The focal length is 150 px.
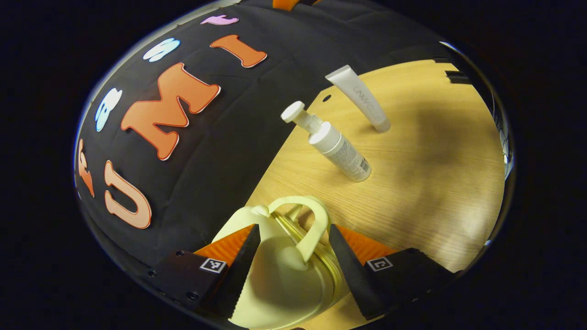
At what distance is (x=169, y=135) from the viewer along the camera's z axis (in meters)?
0.349
